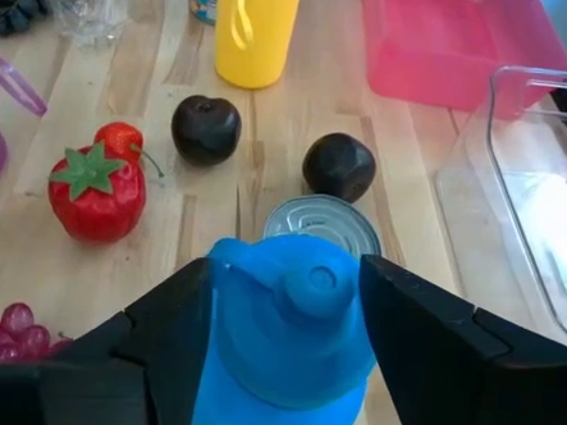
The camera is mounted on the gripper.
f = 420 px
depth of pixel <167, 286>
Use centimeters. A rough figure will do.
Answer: 9 cm
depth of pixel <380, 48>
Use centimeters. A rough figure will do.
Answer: 41 cm
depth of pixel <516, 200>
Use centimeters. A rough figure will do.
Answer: 40 cm
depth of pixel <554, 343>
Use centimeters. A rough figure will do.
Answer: 7 cm
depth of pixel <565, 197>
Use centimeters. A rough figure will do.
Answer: 41 cm
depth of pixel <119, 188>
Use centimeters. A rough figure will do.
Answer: 26 cm
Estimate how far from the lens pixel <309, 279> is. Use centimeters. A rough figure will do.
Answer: 11 cm
